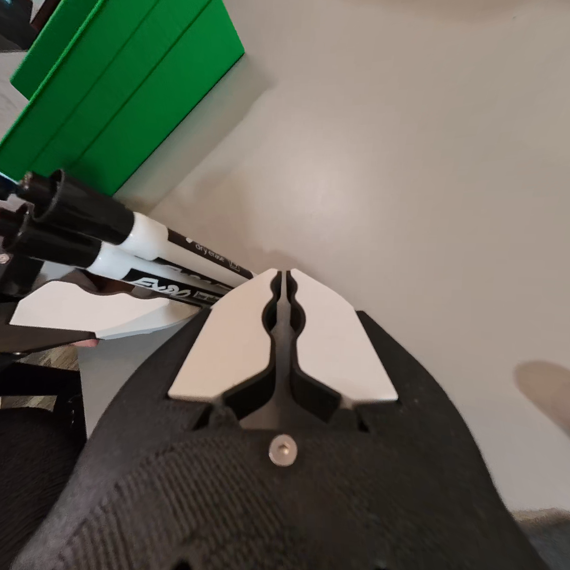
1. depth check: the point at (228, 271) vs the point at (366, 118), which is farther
the point at (366, 118)
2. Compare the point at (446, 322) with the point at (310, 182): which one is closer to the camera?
the point at (446, 322)
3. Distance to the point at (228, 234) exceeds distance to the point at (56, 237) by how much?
11.6 cm
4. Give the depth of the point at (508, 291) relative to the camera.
10.8 cm
